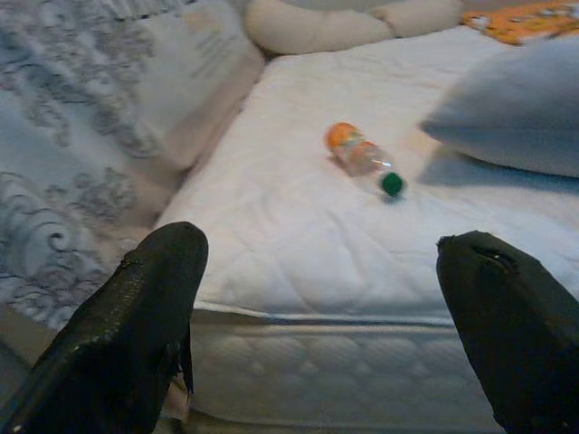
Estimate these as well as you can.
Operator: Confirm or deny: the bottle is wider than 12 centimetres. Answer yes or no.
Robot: No
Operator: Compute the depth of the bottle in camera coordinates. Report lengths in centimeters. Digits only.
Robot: 54
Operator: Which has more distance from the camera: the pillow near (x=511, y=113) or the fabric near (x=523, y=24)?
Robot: fabric
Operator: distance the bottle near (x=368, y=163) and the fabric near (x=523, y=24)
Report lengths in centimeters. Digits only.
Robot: 98
